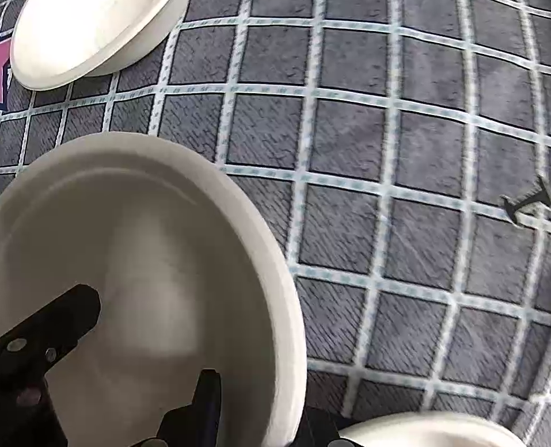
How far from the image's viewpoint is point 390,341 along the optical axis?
0.543 feet

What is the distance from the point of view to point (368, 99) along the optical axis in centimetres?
17.2

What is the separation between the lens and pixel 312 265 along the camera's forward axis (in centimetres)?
17.4

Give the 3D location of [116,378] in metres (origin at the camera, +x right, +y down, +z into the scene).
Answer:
(-0.069, 0.066, 0.133)

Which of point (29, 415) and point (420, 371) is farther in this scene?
point (420, 371)

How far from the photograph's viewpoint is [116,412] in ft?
0.42

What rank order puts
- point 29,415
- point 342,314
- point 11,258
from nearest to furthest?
point 29,415 < point 11,258 < point 342,314

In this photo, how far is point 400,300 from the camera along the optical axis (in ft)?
0.54

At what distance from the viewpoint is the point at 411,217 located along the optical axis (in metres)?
0.17

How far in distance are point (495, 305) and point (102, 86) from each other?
26.2cm

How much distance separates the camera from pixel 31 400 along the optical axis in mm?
70

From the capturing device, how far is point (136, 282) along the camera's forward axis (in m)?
0.14

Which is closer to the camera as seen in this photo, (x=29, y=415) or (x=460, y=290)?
(x=29, y=415)

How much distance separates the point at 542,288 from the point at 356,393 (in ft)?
0.39

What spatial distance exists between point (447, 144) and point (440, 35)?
0.07 metres

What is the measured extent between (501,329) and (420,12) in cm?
17.9

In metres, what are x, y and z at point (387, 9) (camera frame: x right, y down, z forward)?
(0.066, -0.126, 0.172)

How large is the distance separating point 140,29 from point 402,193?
0.494ft

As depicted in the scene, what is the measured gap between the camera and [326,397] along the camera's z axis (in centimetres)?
16.8

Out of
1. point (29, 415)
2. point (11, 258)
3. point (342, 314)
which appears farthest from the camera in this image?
point (342, 314)

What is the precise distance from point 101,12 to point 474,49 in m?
0.24

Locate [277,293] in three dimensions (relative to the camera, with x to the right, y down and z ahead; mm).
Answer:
(1, 18, 93)
